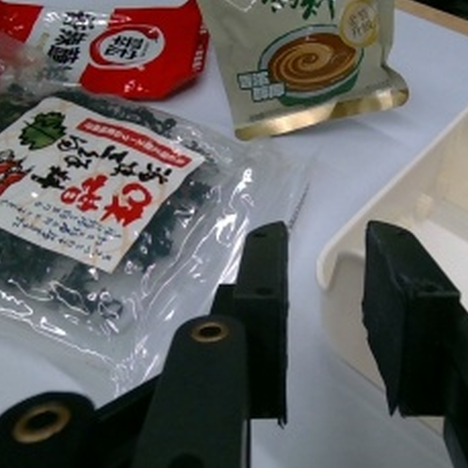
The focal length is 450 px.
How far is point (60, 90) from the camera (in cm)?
31.4
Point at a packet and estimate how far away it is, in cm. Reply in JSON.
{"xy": [301, 33], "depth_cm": 28.9}
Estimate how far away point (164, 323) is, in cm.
22.3
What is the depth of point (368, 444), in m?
0.19
